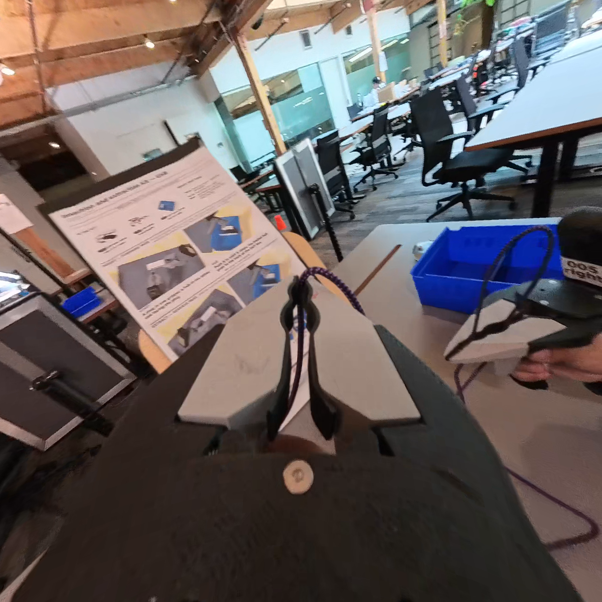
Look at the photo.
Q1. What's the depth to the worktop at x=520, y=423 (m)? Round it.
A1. 0.36 metres.

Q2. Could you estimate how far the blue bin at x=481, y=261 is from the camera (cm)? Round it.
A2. 64 centimetres.

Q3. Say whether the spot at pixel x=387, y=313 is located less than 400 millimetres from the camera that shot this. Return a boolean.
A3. False

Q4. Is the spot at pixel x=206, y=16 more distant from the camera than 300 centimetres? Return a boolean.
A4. True

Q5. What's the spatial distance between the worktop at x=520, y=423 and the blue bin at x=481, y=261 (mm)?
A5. 420 millimetres.

